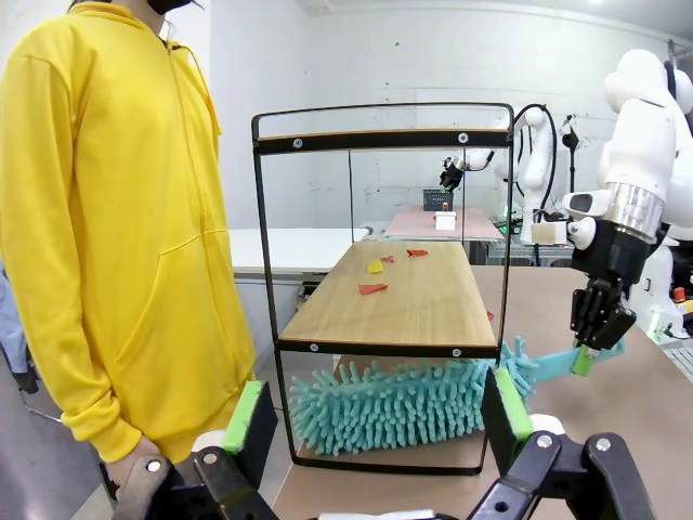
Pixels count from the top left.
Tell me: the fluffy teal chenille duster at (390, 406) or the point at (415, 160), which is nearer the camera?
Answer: That's the fluffy teal chenille duster at (390, 406).
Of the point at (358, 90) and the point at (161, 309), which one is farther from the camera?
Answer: the point at (358, 90)
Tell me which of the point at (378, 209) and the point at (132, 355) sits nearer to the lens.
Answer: The point at (132, 355) is nearer the lens.
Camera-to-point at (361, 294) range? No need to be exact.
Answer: I'd estimate 18 in.
